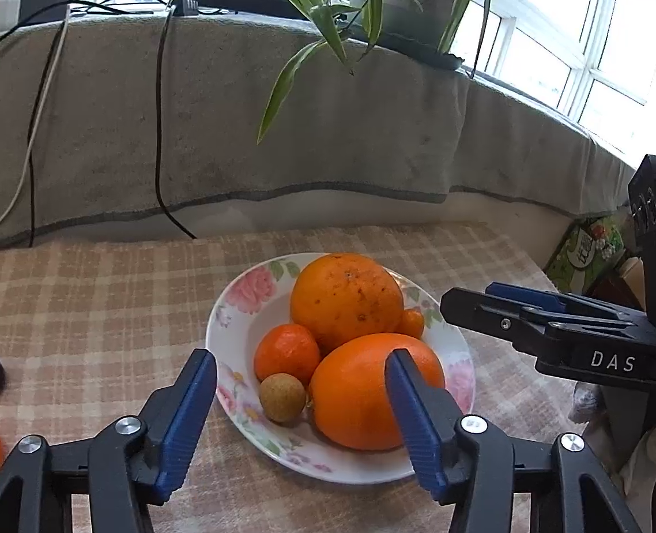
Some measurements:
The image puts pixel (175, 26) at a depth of 20.6cm.
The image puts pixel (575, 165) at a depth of 51.9cm.
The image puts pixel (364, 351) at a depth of 17.8cm.
